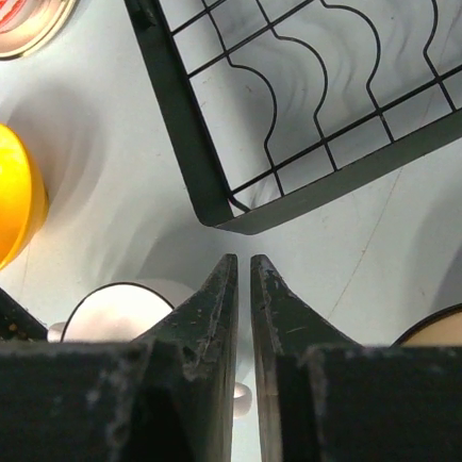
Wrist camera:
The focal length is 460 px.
Which half of the frame is the worse place to drop a tool that must not touch the part of the cream round plate at x=10, y=46, left or right?
left
Dragging the cream round plate at x=10, y=46 to the left in the image: away from the centre or toward the centre?
away from the centre
